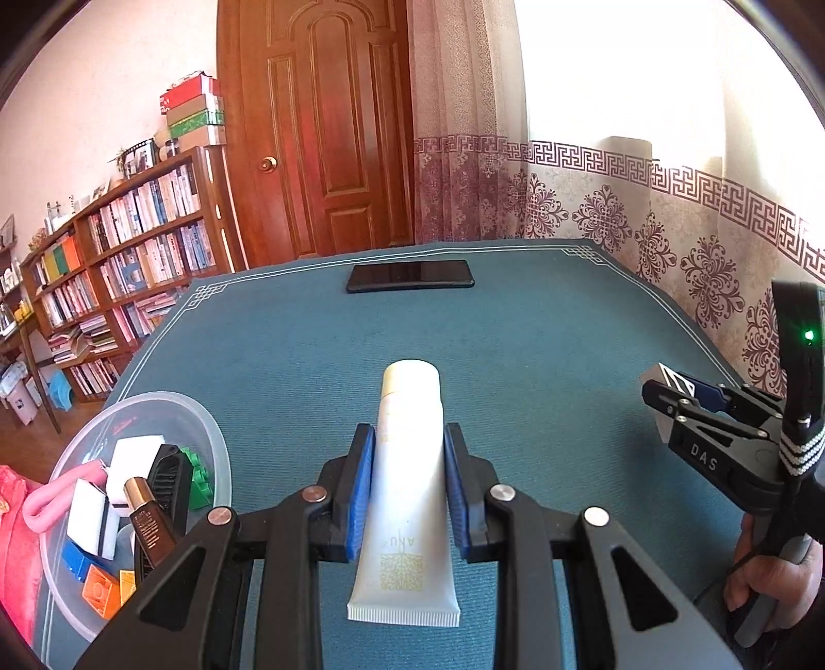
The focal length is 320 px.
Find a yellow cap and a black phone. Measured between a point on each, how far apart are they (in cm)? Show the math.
Yellow cap: at (411, 375), depth ≈ 12.3 cm
Black phone: at (413, 273), depth ≈ 41.8 cm
Difference across the image ≈ 11.5 cm
Depth difference = 41.8 - 12.3 = 29.5 cm
Distance = sqrt(difference across the image^2 + depth difference^2) = sqrt(11.5^2 + 29.5^2) = 31.7 cm
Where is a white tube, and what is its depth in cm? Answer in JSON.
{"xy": [405, 585], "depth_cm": 7.2}
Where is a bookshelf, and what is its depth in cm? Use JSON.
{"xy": [196, 240], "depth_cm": 104.2}
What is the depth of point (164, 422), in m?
0.21
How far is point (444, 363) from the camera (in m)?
0.28
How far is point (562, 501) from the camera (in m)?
0.17
